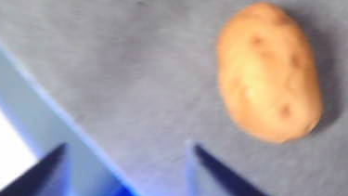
- Give me the width of the potato at pixel [270, 73], please. Answer in a sentence.
- To grasp the potato at pixel [270, 73], the gripper must open about 6.2 cm.
- I need the length of the potato at pixel [270, 73]. Answer in a sentence.
- Measured along its longest side, the potato at pixel [270, 73] is about 9.4 cm.
- What's the camera's distance to the potato at pixel [270, 73]? Answer in a sentence.
- The image puts the potato at pixel [270, 73] at a depth of 26.3 cm.
